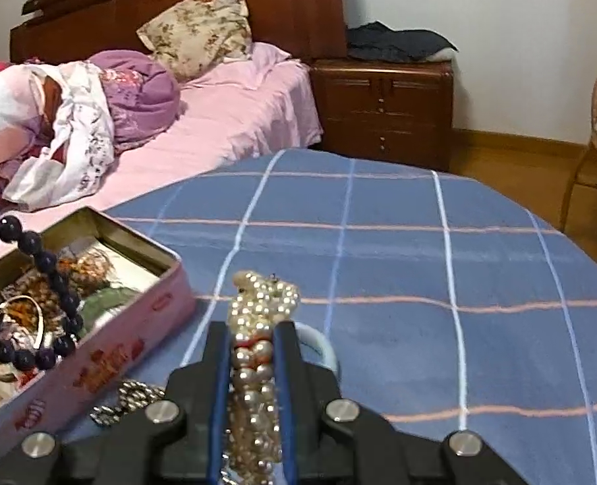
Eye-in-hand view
**Question:** Quick one: depth of pixel 42,39? Report lengths in centimeters.
**Answer:** about 174 centimetres

**Question:** Is it more than 300 centimetres from the camera to pixel 361,45? True or false?
**Answer:** false

**Question:** In this photo, does pixel 482,84 lie less than 100 centimetres from the point the shot was taken from? True or false?
**Answer:** false

**Question:** How far into the scene is pixel 209,366, counting from the camera? Report lengths in centimeters.
**Answer:** about 10 centimetres

**Question:** Between pixel 369,439 and pixel 514,327, what's closest to the camera?
**Answer:** pixel 369,439

**Question:** please estimate depth for pixel 525,413
Report lengths in centimeters.
**Answer:** about 20 centimetres

